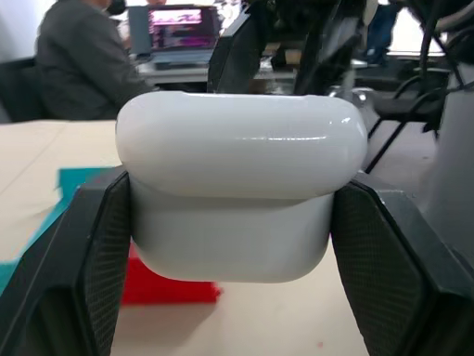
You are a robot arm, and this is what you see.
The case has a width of 1.8 in.
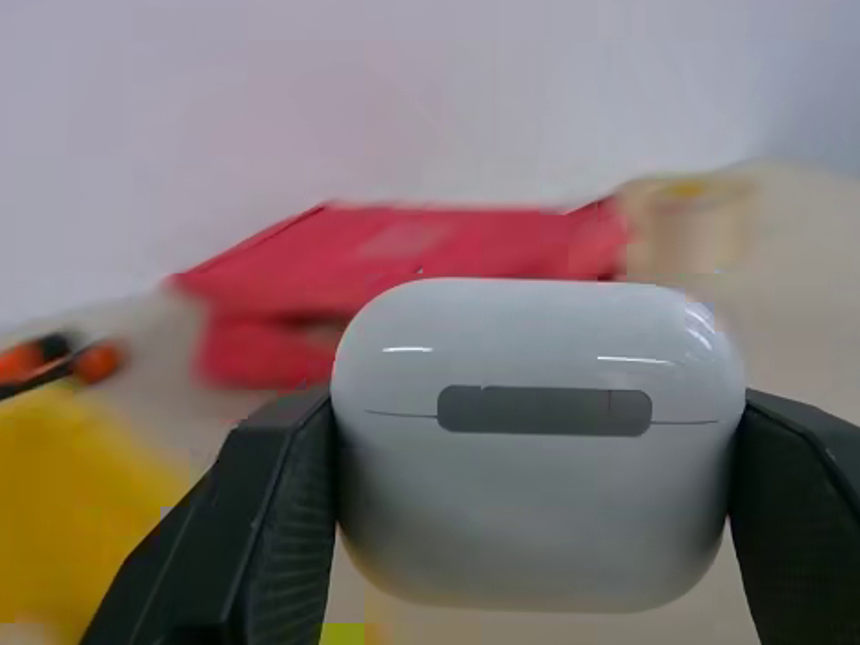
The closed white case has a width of 1.9 in.
